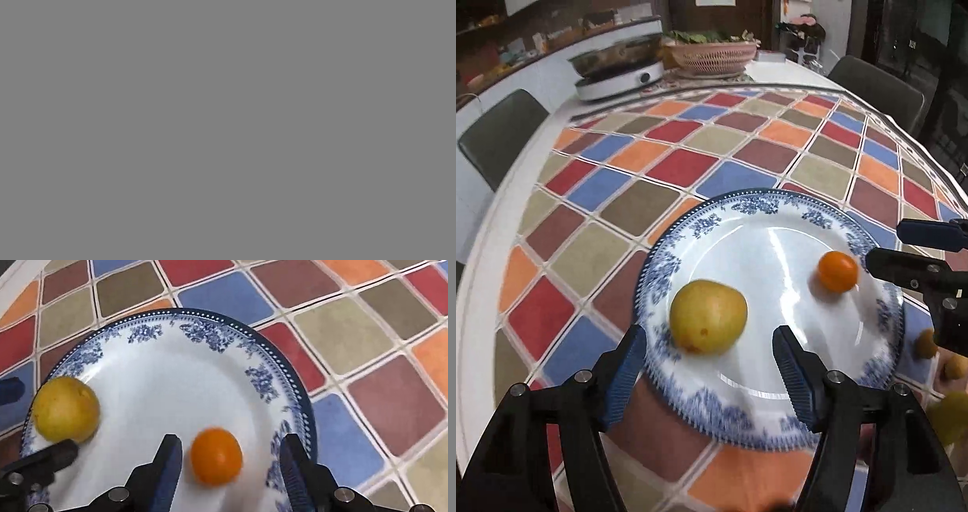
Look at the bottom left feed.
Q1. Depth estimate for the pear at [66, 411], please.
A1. Looks like 151 mm.

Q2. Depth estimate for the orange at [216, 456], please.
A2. Looks like 148 mm.

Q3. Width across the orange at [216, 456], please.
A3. Around 30 mm across.

